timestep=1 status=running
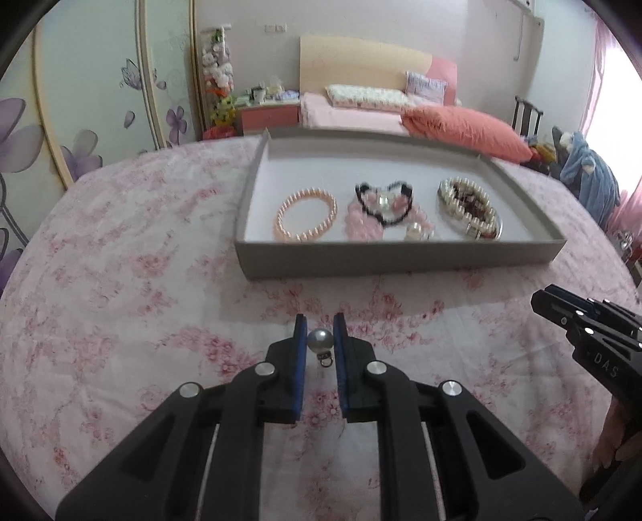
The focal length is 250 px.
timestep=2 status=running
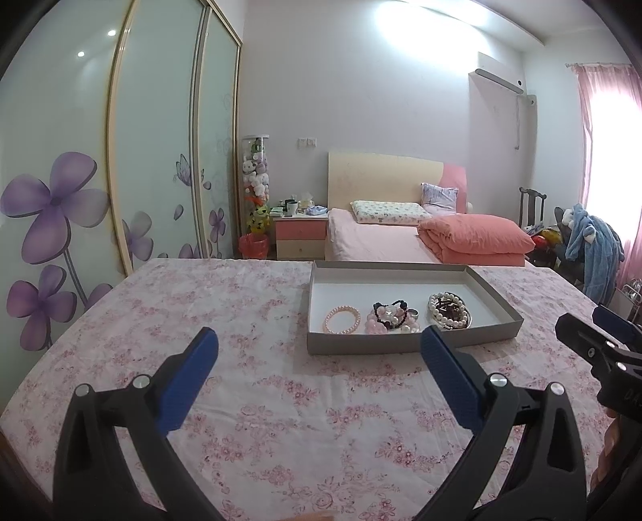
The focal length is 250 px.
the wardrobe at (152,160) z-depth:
92.8 centimeters
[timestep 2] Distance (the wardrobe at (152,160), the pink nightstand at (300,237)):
138.4 centimeters
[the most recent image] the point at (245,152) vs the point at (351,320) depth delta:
164.2 centimeters
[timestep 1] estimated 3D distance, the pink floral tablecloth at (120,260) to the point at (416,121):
151.6 centimeters
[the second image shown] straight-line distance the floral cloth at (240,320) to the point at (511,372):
38.8 centimeters
